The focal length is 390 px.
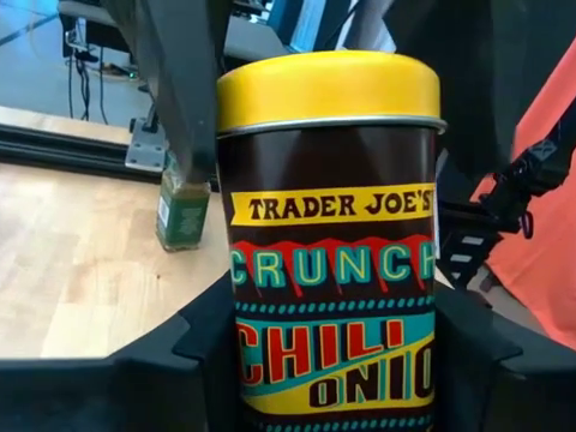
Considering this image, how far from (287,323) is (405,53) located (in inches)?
3.60

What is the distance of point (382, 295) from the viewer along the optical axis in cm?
6.8

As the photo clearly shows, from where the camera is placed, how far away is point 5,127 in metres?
0.516

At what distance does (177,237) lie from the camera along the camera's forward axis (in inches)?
16.54

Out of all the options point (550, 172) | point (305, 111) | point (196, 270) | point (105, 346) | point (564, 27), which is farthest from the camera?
point (564, 27)

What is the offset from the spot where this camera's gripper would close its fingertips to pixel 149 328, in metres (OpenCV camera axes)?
(-0.130, 0.077, 0.226)

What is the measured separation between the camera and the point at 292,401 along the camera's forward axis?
0.229 feet

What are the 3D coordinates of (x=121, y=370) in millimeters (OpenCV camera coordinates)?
(-16, 15, 38)

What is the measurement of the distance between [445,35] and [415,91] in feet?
0.146

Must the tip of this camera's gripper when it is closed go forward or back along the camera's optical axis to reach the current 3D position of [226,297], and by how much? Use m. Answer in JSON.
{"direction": "back", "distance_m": 0.026}

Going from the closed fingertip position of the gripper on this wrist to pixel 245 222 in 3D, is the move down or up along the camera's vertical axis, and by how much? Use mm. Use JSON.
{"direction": "up", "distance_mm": 19}

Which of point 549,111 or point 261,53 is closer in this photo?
point 261,53

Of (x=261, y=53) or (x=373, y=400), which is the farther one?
(x=261, y=53)

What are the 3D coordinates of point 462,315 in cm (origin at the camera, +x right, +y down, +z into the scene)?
(3.3, 1.9, 7.4)

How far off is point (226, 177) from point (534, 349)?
6.0 centimetres

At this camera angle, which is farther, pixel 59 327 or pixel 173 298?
pixel 173 298

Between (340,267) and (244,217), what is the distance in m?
0.019

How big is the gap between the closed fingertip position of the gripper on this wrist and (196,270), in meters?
0.325

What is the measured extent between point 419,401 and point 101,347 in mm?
299

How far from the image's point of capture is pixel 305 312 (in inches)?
2.68

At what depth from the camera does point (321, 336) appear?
6.8 centimetres

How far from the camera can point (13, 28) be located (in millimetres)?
3580

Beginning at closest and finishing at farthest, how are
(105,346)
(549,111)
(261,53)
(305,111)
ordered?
1. (305,111)
2. (105,346)
3. (261,53)
4. (549,111)

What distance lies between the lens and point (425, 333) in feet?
0.233

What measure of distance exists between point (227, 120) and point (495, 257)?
2669mm

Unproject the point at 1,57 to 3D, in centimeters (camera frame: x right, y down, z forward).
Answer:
(-222.8, -123.8, 299.0)

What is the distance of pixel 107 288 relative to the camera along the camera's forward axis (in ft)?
1.173
